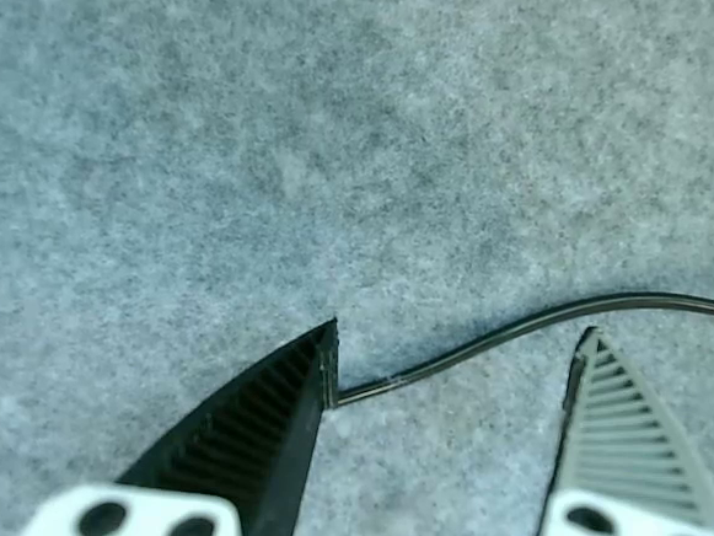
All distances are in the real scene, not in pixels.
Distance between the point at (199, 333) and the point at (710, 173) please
roughly 13.9 centimeters
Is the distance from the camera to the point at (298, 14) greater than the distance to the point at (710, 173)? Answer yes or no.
no
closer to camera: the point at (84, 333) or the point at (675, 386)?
The point at (84, 333) is in front.
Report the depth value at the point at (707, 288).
I'd say 15.2 centimeters.
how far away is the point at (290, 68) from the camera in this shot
I'd estimate 12.9 centimeters.
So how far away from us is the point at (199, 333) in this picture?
Roughly 13.2 centimeters.
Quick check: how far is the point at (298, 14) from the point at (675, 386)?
About 13.9 centimeters.
